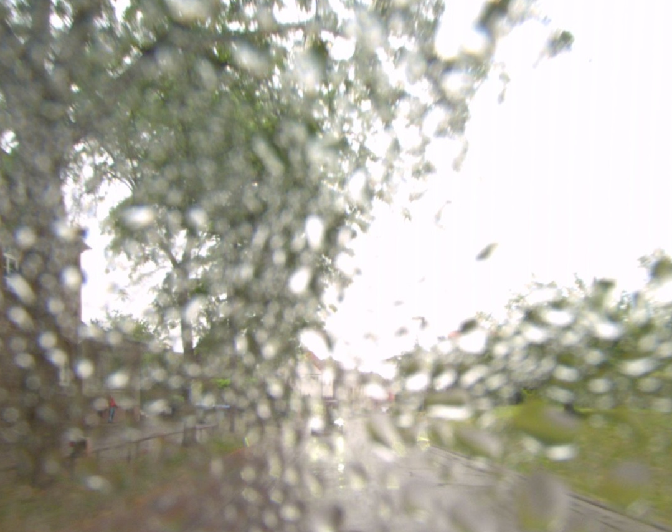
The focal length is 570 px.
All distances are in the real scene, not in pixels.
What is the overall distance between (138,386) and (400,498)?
106 feet

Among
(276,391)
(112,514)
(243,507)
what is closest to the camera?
(112,514)

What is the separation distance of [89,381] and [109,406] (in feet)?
10.3

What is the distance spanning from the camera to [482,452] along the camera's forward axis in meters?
17.7

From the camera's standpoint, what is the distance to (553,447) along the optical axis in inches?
586

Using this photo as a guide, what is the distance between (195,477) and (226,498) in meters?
3.04

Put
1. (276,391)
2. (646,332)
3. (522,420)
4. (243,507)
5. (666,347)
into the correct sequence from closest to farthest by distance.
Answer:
(243,507), (666,347), (646,332), (522,420), (276,391)

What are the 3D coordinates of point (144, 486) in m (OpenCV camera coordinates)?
(-3.66, 4.13, 10.07)

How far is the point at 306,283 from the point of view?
19670 millimetres

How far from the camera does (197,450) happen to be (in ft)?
53.0

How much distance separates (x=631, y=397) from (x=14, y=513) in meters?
26.4

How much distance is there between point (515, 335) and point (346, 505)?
52.3 ft

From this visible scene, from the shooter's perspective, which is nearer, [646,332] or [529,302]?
[646,332]

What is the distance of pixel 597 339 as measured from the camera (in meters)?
19.6

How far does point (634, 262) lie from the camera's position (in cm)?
1558

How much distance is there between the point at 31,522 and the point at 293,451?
44.6 ft

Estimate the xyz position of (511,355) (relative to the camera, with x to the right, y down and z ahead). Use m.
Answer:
(6.43, 3.35, 20.78)

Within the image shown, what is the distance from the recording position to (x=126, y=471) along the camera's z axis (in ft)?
40.2

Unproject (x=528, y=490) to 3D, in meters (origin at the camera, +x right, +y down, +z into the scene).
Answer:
(3.82, 4.39, 10.55)

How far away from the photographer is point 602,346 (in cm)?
1864

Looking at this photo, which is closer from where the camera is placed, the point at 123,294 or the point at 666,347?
the point at 666,347

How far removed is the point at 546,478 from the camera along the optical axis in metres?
11.7

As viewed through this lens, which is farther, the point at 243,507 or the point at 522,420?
the point at 522,420
